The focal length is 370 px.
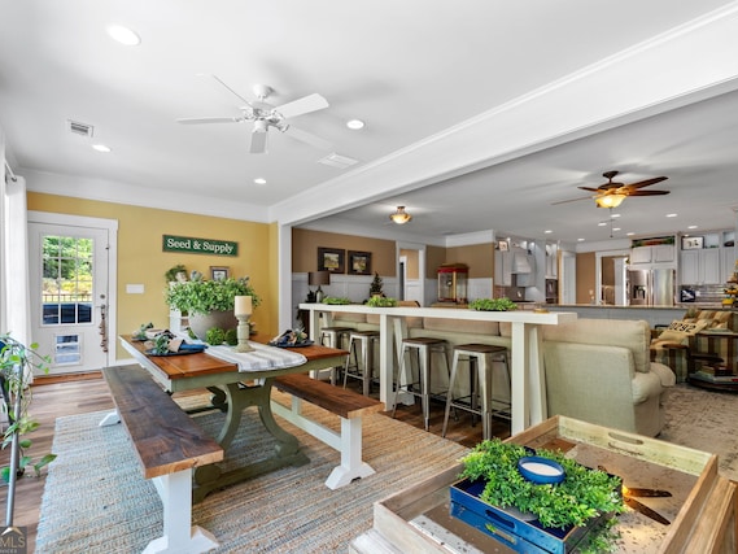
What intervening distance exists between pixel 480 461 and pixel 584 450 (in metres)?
0.68

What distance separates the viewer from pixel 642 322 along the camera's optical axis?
270 cm

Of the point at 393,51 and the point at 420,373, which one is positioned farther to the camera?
the point at 420,373

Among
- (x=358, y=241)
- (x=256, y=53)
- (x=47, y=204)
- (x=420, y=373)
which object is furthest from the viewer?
(x=358, y=241)

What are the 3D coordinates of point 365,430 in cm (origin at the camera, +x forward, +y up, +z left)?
(308, -127, 4)

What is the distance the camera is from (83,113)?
314 cm

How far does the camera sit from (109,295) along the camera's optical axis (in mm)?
5095

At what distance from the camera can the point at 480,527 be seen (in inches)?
33.7

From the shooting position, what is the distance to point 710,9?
6.68 feet

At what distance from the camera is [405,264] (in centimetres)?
1029

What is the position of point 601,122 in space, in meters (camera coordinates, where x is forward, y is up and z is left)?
(2.52, 1.03, -1.55)

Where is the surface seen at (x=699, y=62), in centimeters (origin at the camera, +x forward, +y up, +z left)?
(214, 121, -186)

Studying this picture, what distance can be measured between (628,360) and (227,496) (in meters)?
2.73

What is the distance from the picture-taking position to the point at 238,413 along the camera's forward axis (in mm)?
2393

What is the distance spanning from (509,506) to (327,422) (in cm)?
264

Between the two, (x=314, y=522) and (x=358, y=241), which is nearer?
(x=314, y=522)

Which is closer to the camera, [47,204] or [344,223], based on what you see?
[47,204]

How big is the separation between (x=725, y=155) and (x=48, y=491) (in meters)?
6.46

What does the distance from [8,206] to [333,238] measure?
4905mm

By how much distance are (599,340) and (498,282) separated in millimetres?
6489

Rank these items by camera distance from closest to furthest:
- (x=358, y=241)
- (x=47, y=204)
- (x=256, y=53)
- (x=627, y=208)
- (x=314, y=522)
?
(x=314, y=522) < (x=256, y=53) < (x=47, y=204) < (x=627, y=208) < (x=358, y=241)

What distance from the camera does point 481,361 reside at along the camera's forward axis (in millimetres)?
2901

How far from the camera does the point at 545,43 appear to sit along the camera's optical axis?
2314 mm
